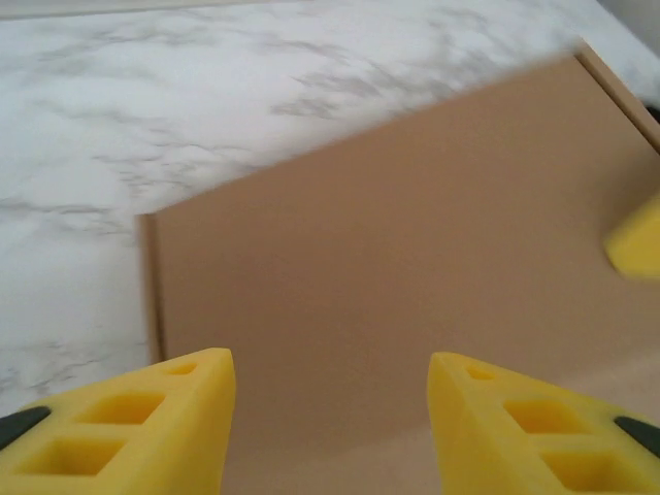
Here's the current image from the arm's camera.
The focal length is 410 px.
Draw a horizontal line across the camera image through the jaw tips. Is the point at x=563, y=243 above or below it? In the camera image, the point at x=563, y=243 is above the jaw tips.
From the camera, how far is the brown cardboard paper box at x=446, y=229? It's about 21.1 cm away.
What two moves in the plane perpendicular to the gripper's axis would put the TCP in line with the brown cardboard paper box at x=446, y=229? It's 5.8 cm right and 2.4 cm down.
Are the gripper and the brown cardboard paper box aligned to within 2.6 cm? no
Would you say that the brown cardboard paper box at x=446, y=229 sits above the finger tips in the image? Yes.
